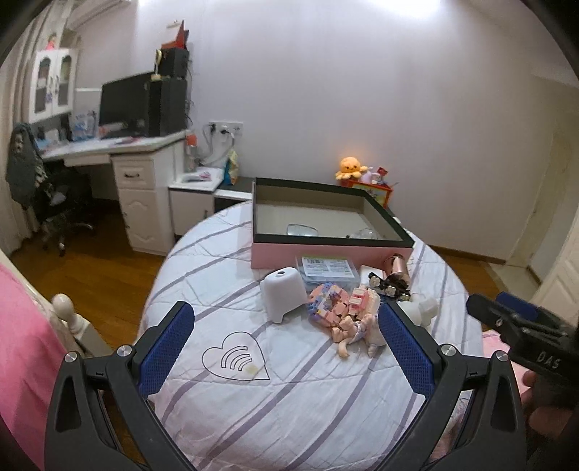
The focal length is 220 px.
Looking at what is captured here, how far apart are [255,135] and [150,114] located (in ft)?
2.360

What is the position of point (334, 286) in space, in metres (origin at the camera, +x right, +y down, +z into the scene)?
(0.061, 0.059, 0.264)

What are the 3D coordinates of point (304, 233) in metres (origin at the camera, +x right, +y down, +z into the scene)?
(0.033, -0.008, 0.365)

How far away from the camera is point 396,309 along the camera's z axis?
3.67 inches

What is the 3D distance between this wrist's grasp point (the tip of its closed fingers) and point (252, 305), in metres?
0.152

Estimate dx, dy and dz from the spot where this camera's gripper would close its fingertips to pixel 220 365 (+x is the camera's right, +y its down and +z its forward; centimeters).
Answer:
(-6.4, 9.3, 6.2)

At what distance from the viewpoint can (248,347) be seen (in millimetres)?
216

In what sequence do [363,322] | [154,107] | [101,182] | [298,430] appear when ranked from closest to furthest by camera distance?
1. [298,430]
2. [363,322]
3. [154,107]
4. [101,182]

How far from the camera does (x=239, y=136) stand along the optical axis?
1.403 meters

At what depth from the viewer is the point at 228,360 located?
7.81 inches

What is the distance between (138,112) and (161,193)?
689mm

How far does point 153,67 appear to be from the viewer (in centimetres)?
106.0

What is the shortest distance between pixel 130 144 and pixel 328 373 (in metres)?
1.322

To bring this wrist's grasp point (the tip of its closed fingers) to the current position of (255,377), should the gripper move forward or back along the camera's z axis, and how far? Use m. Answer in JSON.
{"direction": "forward", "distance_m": 0.057}

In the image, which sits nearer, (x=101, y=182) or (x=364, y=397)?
(x=364, y=397)

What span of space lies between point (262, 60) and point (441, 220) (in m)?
1.953

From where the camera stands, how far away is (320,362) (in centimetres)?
21.1

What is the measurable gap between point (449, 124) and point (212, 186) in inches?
72.09

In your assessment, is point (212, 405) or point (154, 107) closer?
point (212, 405)

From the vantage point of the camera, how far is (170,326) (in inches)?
3.19

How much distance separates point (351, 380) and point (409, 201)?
1.771 meters

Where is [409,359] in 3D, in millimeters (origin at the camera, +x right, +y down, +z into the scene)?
(50, 48, 69)

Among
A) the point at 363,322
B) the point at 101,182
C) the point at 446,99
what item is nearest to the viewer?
the point at 363,322

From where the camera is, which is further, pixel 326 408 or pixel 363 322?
pixel 363 322

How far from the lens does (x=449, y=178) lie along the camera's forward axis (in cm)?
147.0

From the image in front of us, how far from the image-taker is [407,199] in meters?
1.604

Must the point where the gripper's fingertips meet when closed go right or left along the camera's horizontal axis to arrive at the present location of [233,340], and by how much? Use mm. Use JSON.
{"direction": "left", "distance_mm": 54}
